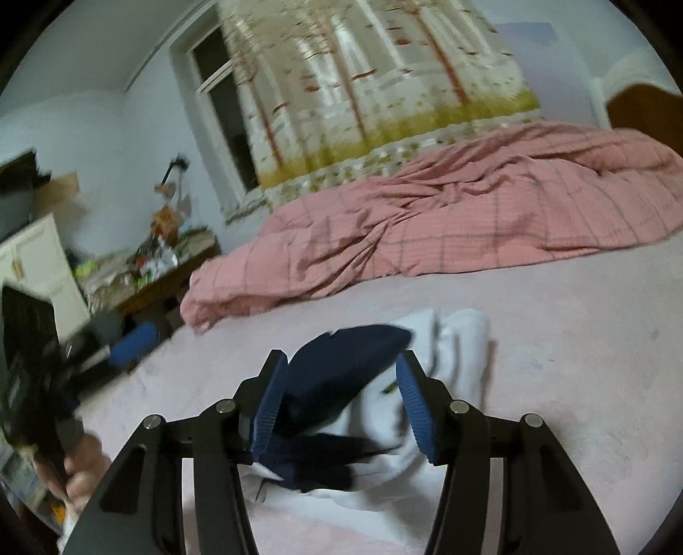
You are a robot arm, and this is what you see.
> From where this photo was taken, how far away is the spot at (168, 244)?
Around 141.7cm.
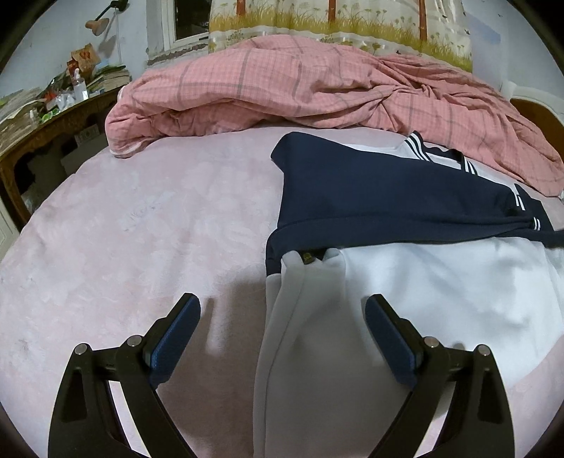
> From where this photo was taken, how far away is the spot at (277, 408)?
Around 7.4cm.
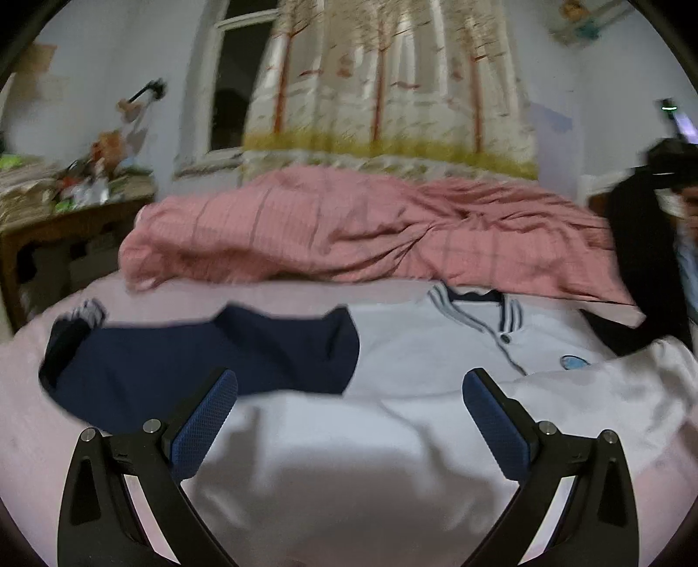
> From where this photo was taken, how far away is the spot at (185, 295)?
Around 43.2cm.
